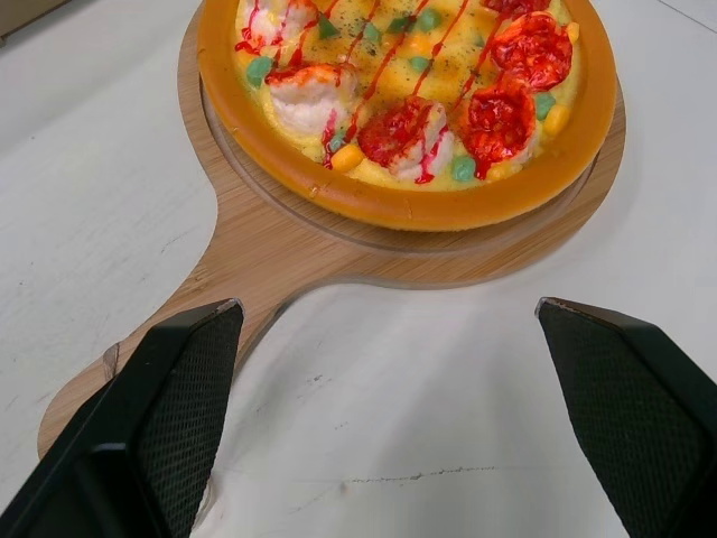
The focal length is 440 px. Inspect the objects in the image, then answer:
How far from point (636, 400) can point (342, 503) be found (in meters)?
0.104

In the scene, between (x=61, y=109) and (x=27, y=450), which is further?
(x=61, y=109)

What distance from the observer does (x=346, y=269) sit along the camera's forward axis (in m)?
0.155

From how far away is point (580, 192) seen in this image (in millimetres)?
174

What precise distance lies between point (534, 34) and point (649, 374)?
14.2 cm

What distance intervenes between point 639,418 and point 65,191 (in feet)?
0.651

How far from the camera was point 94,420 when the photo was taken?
0.059m

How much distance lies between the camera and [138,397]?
0.061m

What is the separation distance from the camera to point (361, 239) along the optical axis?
0.158 m

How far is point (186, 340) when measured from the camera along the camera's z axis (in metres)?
0.072

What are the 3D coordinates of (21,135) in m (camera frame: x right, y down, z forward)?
(-0.139, -0.056, 0.179)

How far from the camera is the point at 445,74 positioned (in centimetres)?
15.8

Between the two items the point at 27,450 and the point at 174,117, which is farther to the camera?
the point at 174,117

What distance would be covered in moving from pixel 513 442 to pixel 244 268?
111 millimetres

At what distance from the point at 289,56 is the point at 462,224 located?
0.085m

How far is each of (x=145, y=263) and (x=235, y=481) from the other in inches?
3.32

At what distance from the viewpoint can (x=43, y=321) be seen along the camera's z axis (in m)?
0.154

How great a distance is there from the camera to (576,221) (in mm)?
170

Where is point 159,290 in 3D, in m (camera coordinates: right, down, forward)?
(-0.073, 0.007, 0.160)

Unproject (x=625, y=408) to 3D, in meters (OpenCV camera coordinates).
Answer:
(0.044, 0.023, 0.071)
